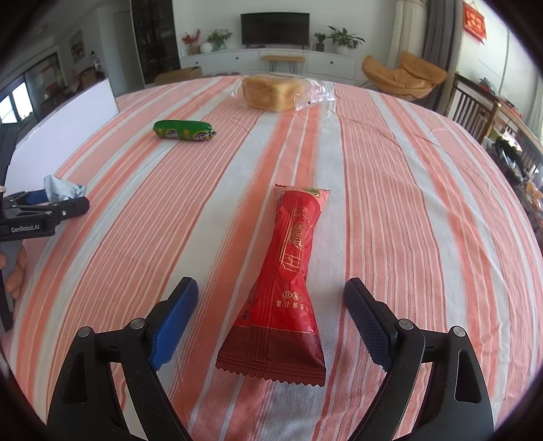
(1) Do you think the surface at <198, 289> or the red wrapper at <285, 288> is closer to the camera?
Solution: red wrapper at <285, 288>
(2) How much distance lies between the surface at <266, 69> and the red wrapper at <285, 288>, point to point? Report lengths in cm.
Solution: 281.7
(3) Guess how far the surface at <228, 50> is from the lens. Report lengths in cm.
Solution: 199.2
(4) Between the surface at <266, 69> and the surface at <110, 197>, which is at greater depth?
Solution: surface at <266, 69>
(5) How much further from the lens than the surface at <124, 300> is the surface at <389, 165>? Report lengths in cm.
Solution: 8.2
